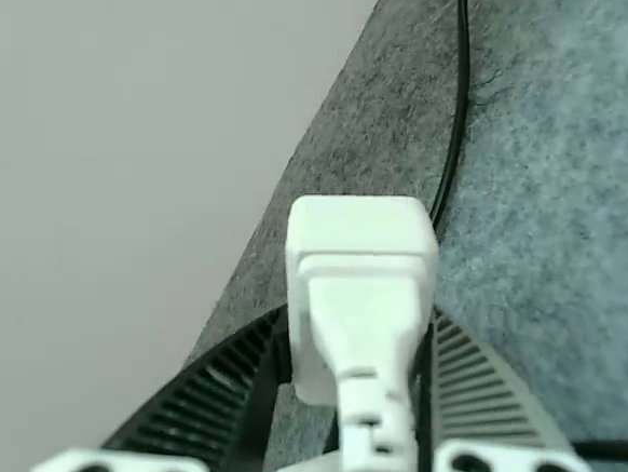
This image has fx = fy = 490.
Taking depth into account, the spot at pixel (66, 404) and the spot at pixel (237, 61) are 20.6 centimeters apart.
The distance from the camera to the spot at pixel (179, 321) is 28.0 centimeters.
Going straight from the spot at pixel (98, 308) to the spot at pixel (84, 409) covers 6.3 centimeters.
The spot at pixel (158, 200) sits 25.3 centimeters from the camera.
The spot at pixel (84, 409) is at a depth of 27.6 centimeters.
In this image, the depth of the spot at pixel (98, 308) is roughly 26.0 centimeters.
